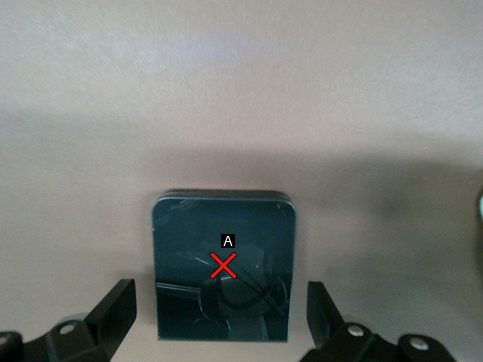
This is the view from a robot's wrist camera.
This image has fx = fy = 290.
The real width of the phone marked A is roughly 7.1cm.
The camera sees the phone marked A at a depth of 15.1cm.
